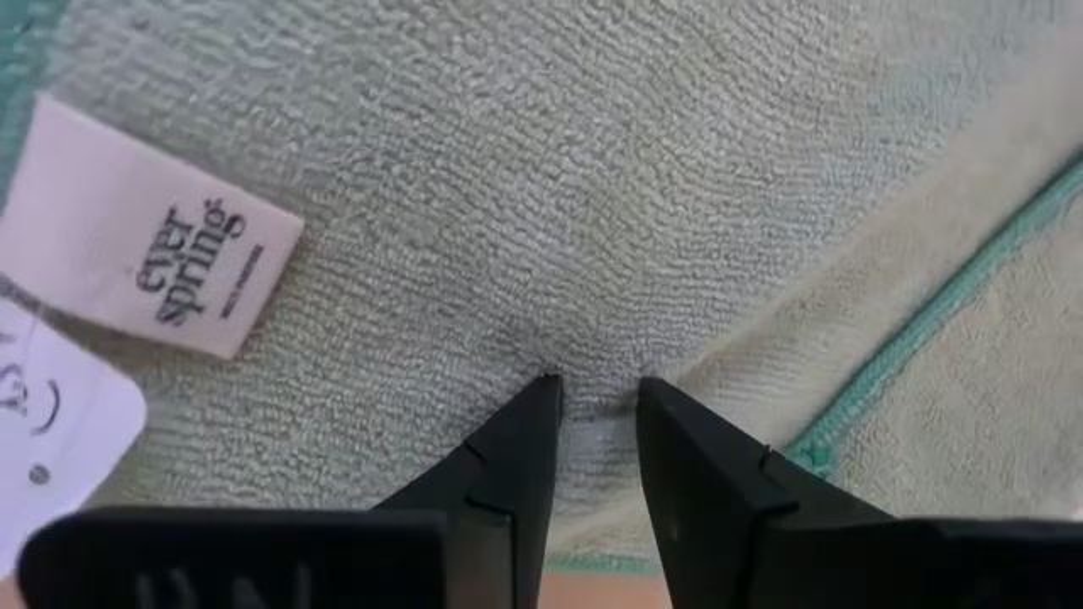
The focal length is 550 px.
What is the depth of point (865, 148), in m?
0.109
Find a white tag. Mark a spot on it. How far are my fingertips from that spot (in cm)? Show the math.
Where the fingertips would meet: at (597, 405), depth ≈ 11.0 cm
White tag: at (149, 232), depth ≈ 7.5 cm
Forward = object depth − fingertip depth = 7.5 − 11.0 = -3.5 cm
Right of the fingertips ≈ -6.5 cm
Down from the fingertips ≈ -3.0 cm
Distance = √(forward² + right² + down²) = √((-3.5)² + (-6.5)² + (-3.0)²) = 8.0 cm
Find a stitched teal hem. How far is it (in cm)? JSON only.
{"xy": [904, 345], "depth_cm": 13.6}
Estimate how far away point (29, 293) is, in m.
0.073
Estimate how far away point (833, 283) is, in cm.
12.1
